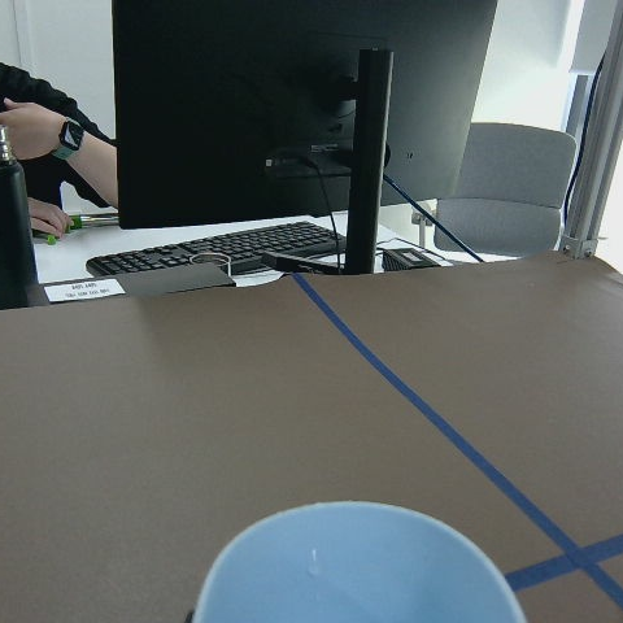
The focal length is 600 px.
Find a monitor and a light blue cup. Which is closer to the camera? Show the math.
Monitor: pixel (238, 103), depth: about 66.8 cm
Light blue cup: pixel (336, 561), depth: about 18.9 cm
Depths: 18.9 < 66.8
Closer: light blue cup
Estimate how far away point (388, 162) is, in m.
0.816
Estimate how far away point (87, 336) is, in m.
0.500
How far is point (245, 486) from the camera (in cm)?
34.4
